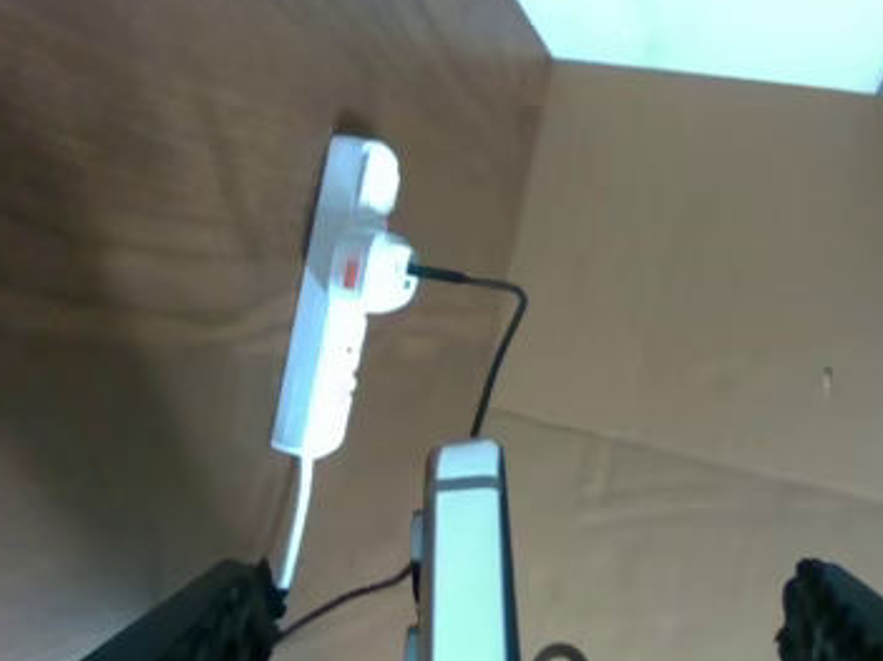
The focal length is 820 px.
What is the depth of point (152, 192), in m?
0.378
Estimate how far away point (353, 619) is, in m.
0.702
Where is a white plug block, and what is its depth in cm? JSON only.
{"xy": [360, 282], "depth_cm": 49.0}
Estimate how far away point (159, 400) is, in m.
0.412
